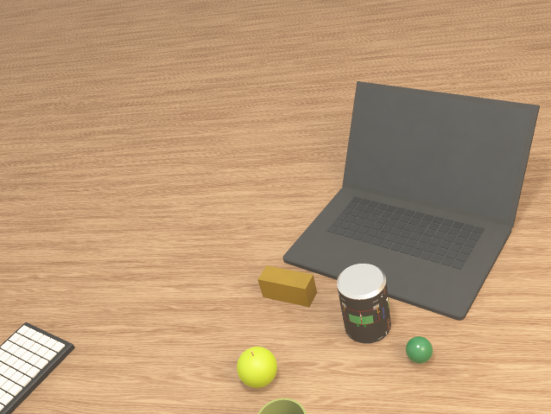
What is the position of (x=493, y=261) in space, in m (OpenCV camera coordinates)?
(0.365, 0.091, 1.023)

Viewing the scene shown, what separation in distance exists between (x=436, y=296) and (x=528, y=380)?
0.192 meters

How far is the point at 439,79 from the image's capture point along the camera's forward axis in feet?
5.097

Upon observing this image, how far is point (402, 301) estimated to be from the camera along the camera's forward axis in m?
1.001

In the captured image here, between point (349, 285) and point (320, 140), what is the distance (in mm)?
598

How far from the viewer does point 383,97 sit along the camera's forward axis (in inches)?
46.64

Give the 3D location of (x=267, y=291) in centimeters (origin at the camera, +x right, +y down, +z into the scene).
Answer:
(-1.4, 14.6, 106.0)

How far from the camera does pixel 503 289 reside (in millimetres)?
984

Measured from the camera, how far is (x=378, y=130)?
3.937ft

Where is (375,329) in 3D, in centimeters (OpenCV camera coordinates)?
(15.2, 18.7, 92.9)

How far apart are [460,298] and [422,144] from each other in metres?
0.318

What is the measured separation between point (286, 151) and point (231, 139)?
0.546ft

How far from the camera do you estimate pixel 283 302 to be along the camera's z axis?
1.058 meters

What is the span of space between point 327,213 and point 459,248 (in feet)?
0.872

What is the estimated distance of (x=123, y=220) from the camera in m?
1.338

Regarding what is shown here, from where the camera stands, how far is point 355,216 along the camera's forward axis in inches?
46.47

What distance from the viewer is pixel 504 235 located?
1063mm

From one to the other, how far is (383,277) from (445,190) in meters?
0.309
